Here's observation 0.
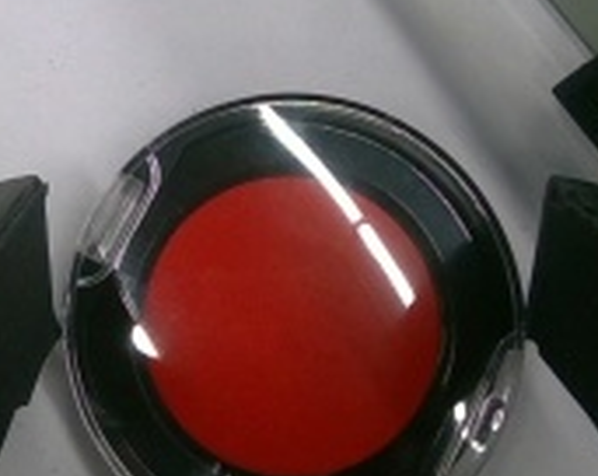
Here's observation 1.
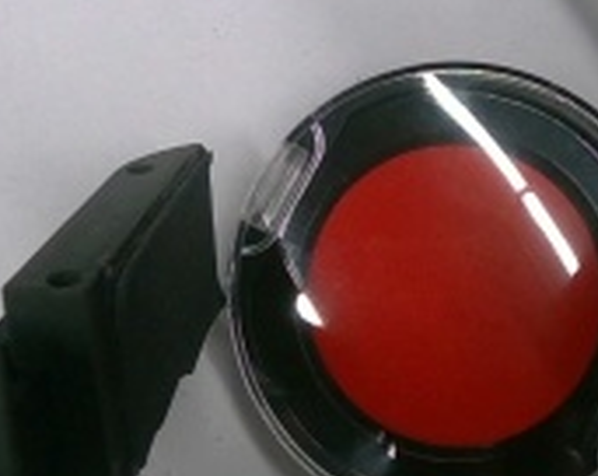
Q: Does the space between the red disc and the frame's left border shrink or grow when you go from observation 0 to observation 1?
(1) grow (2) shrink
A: 1
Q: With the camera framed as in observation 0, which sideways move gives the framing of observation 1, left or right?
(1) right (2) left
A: 2
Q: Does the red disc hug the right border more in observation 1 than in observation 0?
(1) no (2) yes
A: 2
